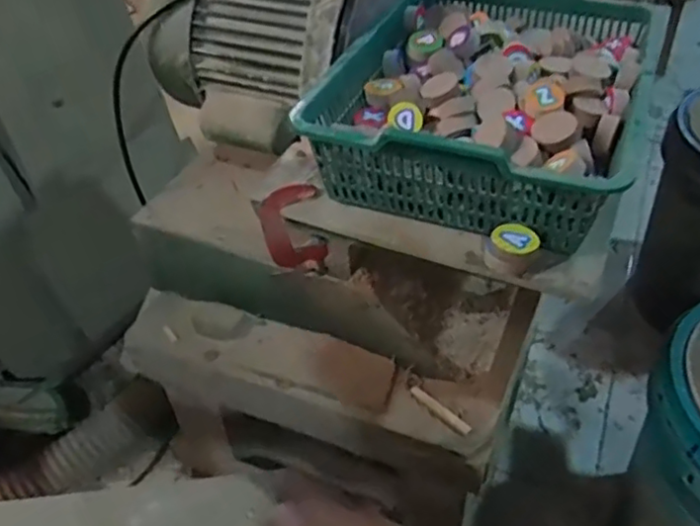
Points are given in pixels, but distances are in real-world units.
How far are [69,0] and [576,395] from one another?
1.060 m

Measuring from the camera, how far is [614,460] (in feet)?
3.212

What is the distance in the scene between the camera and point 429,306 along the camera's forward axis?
0.706 m

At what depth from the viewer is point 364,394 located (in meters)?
0.702

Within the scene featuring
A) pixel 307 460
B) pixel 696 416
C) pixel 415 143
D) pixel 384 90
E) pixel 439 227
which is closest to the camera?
pixel 415 143

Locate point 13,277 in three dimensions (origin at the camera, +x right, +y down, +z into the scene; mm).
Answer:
(-551, 24, 1099)

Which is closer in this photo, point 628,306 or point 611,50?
point 611,50

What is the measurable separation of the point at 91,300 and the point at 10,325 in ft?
0.425

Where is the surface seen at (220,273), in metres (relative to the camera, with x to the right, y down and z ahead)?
(-0.148, 0.012, 0.762)

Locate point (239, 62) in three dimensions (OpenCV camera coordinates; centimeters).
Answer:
(-11.1, -20.3, 66.9)

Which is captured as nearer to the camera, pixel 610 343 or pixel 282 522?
pixel 282 522

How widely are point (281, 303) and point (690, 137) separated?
2.185ft

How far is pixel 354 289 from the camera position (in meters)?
0.678

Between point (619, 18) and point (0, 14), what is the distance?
3.007ft

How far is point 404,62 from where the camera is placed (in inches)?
22.60

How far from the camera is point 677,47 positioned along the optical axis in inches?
71.76

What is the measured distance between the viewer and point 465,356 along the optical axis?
2.307 ft

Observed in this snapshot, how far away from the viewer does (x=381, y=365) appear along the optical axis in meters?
0.726

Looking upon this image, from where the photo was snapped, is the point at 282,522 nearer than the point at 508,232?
No

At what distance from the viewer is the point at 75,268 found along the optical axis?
114.9cm

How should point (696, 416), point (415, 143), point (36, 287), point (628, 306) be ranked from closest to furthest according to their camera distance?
1. point (415, 143)
2. point (696, 416)
3. point (36, 287)
4. point (628, 306)

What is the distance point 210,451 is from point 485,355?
0.437 meters

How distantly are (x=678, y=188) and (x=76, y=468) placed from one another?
1018 millimetres
